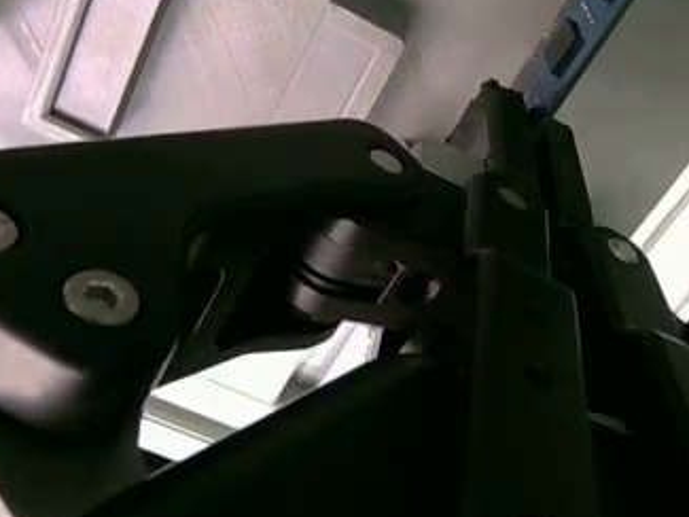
**whether the grey tray at (x=113, y=11) is farther from the viewer than the spot at (x=403, y=340)**
yes

**What's the distance from my viewpoint to the spot at (x=520, y=422)?**
0.076 m

**Work out how far the spot at (x=3, y=104) is from the camera's viewpoint.**
0.201 m

